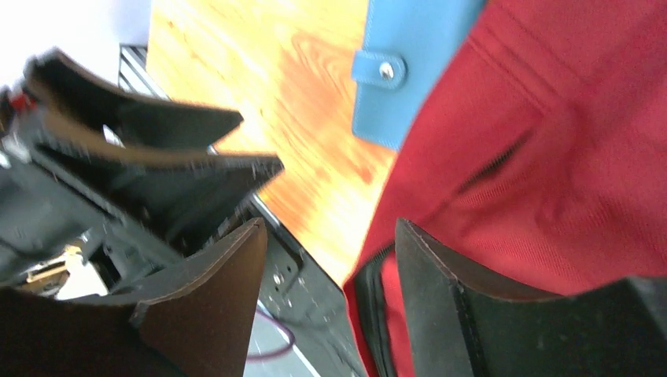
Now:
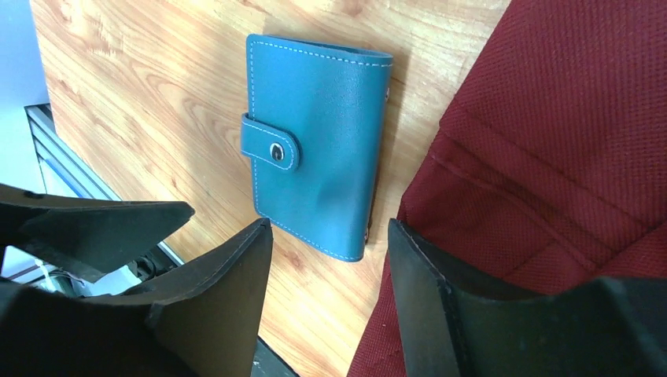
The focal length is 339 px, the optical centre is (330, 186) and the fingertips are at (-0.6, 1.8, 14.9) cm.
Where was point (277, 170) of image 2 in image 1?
[383, 89]
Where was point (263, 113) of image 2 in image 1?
[376, 42]
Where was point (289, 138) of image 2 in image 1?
[399, 59]
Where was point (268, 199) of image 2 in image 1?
[367, 117]
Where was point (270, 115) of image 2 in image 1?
[383, 42]
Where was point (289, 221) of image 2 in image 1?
[384, 133]
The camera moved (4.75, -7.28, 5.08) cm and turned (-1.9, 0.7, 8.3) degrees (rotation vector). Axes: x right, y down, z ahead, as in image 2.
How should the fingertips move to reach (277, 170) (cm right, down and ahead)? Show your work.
In image 1: (383, 89)
Lens distortion: small
With the camera's turn undone = (383, 89) rotated by (1.9, -0.7, -8.3) degrees = (364, 70)
Parallax in y = 70 - 170 = -100 px
Pixels from centre = 70 - 186 = -116 px
Depth = (focal length * move down - pixels from centre * move ahead) / parallax = (339 * (-7.28) - (-116) * 5.08) / (-100) = (-2467.92 - (-589.28)) / (-100) = -1878.64 / (-100) = 18.8 cm
Right of the camera = (x - centre x) * depth / focal length = (277 - 330) * 18.8 / 339 = -2.9 cm
Down from the camera = (y - centre y) * depth / focal length = (170 - 186) * 18.8 / 339 = -0.9 cm
Offset = (right, down, depth) - fingertips = (-2.9, -0.9, 18.8) - (-0.6, 1.8, 14.9) = (-2.3, -2.7, 3.9) cm
Between the fingers? no
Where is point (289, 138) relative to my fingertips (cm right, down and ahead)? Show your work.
In image 1: (399, 59)
Lens distortion: small
With the camera's turn undone = (399, 59) rotated by (1.9, -0.7, -8.3) degrees = (376, 38)
Parallax in y = 38 - 138 = -100 px
Pixels from centre = 38 - 186 = -148 px
Depth = (focal length * move down - pixels from centre * move ahead) / parallax = (339 * (-7.28) - (-148) * 5.08) / (-100) = (-2467.92 - (-751.84)) / (-100) = -1716.08 / (-100) = 17.2 cm
Right of the camera = (x - centre x) * depth / focal length = (289 - 330) * 17.2 / 339 = -2.1 cm
Down from the camera = (y - centre y) * depth / focal length = (138 - 186) * 17.2 / 339 = -2.4 cm
Offset = (right, down, depth) - fingertips = (-2.1, -2.4, 17.2) - (-0.6, 1.8, 14.9) = (-1.5, -4.2, 2.3) cm
Between the fingers? no
